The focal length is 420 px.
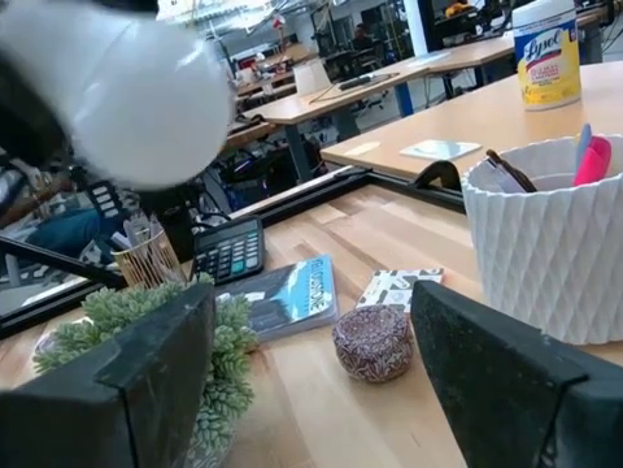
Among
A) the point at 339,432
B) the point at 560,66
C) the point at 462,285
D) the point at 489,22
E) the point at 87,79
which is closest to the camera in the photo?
the point at 87,79

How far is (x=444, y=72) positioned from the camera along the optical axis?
232.9 centimetres

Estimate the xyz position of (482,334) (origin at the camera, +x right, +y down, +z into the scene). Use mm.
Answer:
(31, 18, 80)

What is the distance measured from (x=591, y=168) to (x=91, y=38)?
0.302 m

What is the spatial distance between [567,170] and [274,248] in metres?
0.403

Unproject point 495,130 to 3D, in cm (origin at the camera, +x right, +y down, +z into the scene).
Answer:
(35.7, -20.2, 85.1)

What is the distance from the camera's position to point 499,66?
2.249 metres

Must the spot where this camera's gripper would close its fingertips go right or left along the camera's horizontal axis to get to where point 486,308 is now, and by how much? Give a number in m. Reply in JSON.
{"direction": "right", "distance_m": 0.034}

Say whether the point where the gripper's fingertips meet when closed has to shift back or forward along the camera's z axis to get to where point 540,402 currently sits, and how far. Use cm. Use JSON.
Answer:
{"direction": "back", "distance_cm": 4.3}

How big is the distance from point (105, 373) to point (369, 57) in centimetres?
505.9

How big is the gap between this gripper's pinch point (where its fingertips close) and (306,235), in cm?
54.2

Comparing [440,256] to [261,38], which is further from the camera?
[261,38]

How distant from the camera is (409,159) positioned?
86.1 centimetres

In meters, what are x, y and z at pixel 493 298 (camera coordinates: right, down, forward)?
(0.136, 0.048, 0.329)

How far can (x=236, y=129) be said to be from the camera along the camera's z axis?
210.0 cm

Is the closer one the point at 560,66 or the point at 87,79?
the point at 87,79

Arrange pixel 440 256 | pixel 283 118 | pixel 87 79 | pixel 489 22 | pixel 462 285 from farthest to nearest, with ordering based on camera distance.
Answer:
pixel 489 22 > pixel 283 118 > pixel 440 256 > pixel 462 285 > pixel 87 79

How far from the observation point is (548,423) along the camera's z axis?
66mm

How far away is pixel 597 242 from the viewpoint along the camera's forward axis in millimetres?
266

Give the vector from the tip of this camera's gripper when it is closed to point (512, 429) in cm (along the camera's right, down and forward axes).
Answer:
(3.2, 1.5, -3.6)

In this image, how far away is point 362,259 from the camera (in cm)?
52.0

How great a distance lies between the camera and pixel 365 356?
317 mm

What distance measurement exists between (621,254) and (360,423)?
196 mm

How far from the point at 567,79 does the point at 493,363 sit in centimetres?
97.0

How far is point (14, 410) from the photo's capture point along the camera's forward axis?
0.035 meters

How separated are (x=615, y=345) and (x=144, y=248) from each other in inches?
19.47

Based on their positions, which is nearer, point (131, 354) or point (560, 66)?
point (131, 354)
